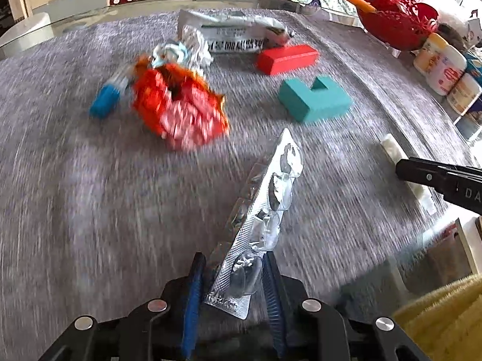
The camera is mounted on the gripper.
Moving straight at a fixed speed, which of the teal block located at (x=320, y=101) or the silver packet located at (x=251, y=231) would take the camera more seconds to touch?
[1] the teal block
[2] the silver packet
[1] the teal block
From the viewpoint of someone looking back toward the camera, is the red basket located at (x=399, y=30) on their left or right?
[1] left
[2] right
[1] left
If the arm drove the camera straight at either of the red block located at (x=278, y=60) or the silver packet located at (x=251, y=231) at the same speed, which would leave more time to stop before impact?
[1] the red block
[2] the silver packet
[1] the red block
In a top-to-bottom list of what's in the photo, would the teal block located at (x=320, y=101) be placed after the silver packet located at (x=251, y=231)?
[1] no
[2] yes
[1] no
